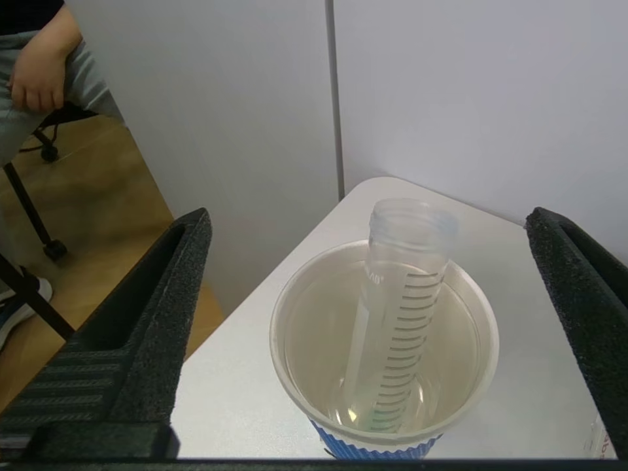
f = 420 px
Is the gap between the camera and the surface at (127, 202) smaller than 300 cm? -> yes
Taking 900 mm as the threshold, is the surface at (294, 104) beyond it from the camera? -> no
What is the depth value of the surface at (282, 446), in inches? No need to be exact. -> 9
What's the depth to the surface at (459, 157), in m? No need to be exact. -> 0.30
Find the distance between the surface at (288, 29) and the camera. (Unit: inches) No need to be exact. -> 13
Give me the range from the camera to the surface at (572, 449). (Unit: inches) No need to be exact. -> 8
